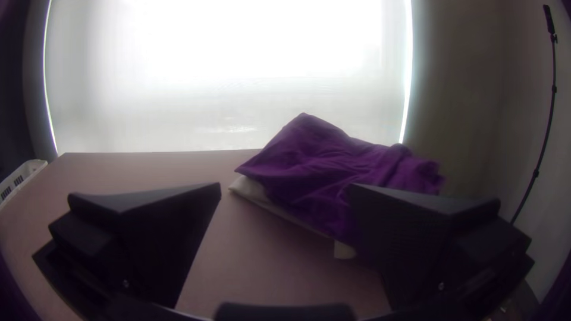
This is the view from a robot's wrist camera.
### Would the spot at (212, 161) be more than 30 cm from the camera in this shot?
Yes

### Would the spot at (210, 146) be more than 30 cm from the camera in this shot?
Yes

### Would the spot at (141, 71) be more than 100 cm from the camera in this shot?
No

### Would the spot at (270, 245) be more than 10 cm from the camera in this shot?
Yes

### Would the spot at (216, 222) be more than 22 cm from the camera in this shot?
Yes

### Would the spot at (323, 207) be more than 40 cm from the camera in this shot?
No

